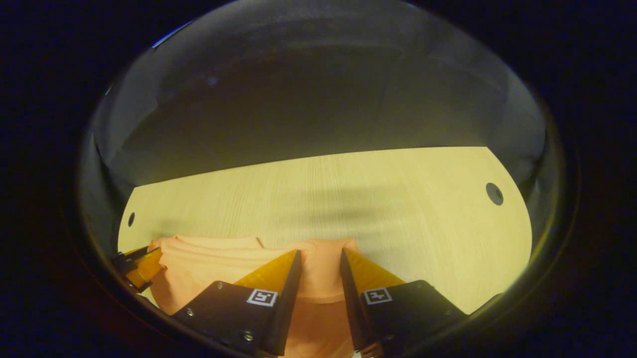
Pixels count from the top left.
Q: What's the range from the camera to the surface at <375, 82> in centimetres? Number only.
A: 14.4
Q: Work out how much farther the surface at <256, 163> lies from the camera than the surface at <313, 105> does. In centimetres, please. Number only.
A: 8.2
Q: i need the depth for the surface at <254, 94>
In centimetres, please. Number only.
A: 14.9
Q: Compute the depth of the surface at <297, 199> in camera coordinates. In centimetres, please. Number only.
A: 19.7
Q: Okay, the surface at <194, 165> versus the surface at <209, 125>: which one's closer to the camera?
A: surface at <209, 125>
